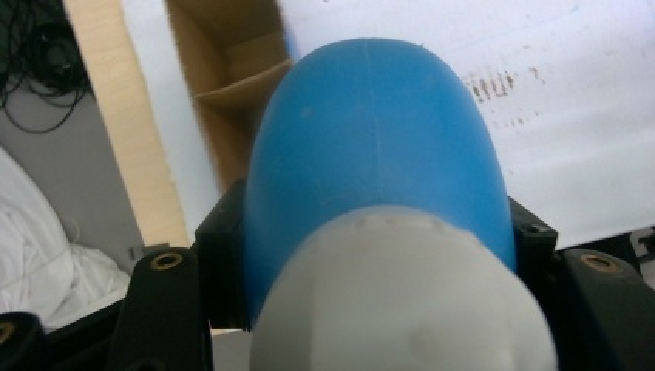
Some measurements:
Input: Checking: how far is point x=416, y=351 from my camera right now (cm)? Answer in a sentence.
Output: From where the picture was taken, point x=416, y=351 is about 5.2 centimetres away.
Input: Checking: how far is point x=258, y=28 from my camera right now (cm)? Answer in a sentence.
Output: From where the picture was taken, point x=258, y=28 is about 43.2 centimetres away.
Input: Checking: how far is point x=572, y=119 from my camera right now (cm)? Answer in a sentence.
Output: From where the picture was taken, point x=572, y=119 is about 44.4 centimetres away.
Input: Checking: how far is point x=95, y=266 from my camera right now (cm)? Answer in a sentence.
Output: From where the picture was taken, point x=95, y=266 is about 119.5 centimetres away.
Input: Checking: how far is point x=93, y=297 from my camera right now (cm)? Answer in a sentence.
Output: From where the picture was taken, point x=93, y=297 is about 119.7 centimetres away.
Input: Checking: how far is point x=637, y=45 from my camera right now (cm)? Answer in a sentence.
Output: From where the picture was taken, point x=637, y=45 is about 43.0 centimetres away.
